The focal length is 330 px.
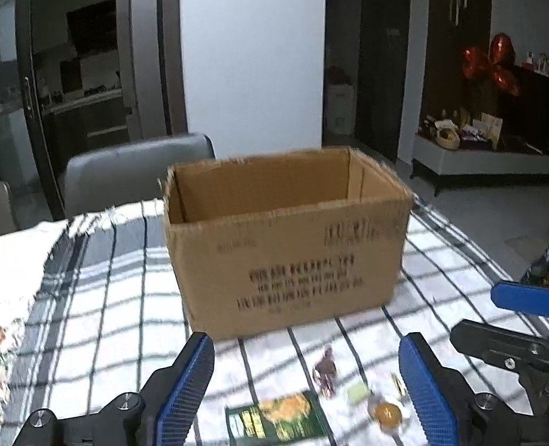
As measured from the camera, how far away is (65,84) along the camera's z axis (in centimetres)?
290.7

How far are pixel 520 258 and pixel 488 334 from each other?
1973 millimetres

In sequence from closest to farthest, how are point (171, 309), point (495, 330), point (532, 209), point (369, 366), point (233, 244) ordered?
point (495, 330) < point (233, 244) < point (369, 366) < point (171, 309) < point (532, 209)

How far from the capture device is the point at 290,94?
1.340 metres

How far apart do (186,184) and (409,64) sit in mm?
2604

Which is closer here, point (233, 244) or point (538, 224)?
point (233, 244)

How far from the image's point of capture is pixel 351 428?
0.787 ft

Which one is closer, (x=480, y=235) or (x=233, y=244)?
(x=233, y=244)

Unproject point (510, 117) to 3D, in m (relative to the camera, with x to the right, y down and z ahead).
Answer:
(2.053, -1.003, 2.234)

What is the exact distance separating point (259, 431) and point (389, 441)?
115mm

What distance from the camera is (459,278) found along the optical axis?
0.401 m

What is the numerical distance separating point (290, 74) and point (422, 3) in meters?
1.640

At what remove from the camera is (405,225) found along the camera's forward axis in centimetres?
30.4

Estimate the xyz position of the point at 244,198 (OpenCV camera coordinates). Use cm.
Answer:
(-3.9, -3.1, 41.0)

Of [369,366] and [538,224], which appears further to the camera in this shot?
[538,224]

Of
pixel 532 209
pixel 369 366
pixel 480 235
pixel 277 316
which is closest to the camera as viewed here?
pixel 369 366

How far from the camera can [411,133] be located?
2494 mm

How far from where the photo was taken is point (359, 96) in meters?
3.274

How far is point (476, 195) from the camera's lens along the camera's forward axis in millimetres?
2248

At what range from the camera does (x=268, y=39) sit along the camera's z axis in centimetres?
119.6

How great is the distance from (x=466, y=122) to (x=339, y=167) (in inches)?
96.58

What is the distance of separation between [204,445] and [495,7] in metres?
3.223

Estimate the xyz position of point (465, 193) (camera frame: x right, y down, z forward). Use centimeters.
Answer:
(150.5, -26.9, 227.6)
